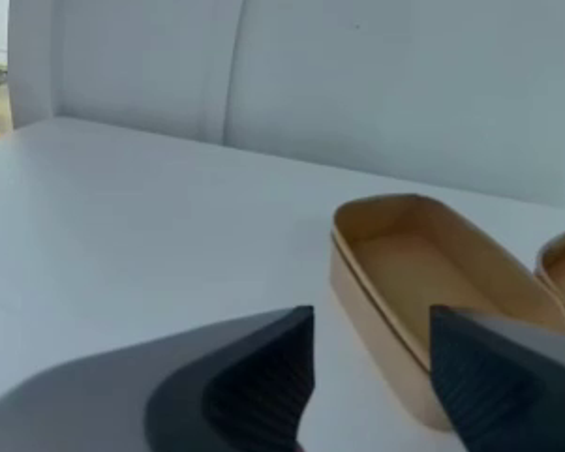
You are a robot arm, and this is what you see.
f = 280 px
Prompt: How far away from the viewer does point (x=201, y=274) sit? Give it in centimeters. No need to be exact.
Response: Roughly 25 centimeters.

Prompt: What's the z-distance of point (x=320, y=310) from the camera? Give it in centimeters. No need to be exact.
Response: Roughly 24 centimeters.

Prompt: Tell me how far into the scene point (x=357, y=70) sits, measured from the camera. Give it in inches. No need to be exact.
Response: Roughly 15 inches.

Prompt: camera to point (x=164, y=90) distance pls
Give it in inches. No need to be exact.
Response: Roughly 16 inches.

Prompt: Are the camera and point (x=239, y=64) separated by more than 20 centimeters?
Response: Yep.

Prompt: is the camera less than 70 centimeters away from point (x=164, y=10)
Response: Yep.

